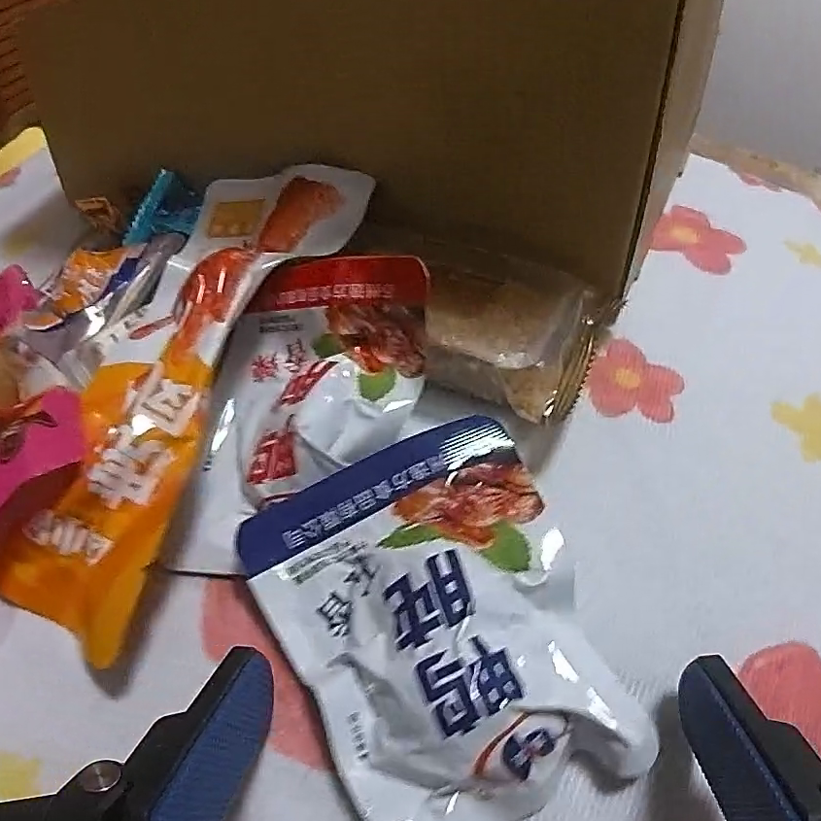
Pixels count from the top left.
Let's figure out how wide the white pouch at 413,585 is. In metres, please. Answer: ~0.059 metres.
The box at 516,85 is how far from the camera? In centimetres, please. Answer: ~13.7 centimetres.
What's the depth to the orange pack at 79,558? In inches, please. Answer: ~4.9 inches.
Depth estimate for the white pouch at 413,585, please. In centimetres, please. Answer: ~11.8 centimetres.
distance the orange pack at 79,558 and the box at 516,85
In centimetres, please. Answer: ~17.0 centimetres.
